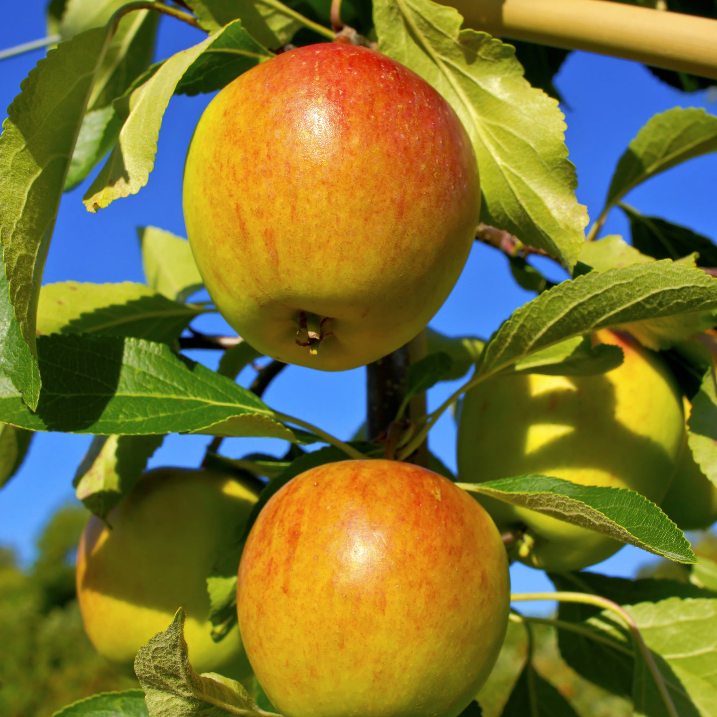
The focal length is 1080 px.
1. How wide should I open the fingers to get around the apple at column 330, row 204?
0.072 m
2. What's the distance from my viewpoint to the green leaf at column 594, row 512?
0.257 m
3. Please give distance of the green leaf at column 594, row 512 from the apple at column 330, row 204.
0.096 m
